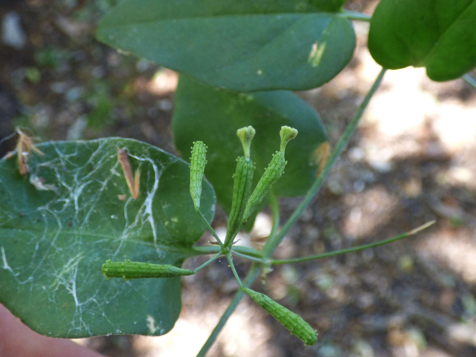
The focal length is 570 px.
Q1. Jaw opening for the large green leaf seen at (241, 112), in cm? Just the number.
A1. 2.4

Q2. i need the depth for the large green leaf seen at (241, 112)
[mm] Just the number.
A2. 91

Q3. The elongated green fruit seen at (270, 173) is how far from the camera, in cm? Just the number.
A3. 6.3

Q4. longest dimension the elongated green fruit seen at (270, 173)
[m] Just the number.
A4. 0.012

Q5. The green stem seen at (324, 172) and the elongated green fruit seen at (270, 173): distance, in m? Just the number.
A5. 0.022

